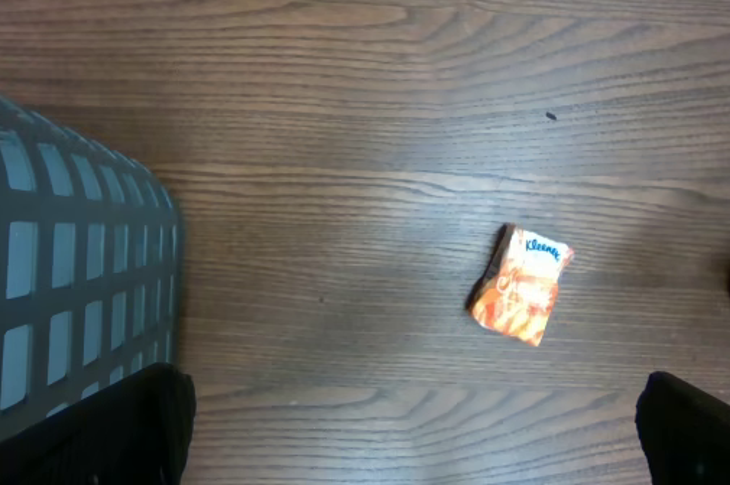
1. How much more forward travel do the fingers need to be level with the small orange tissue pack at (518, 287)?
20.1 cm
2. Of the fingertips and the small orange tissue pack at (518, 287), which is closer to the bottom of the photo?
the fingertips
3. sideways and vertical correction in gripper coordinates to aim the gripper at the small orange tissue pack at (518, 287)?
right 7.3 cm, down 10.8 cm
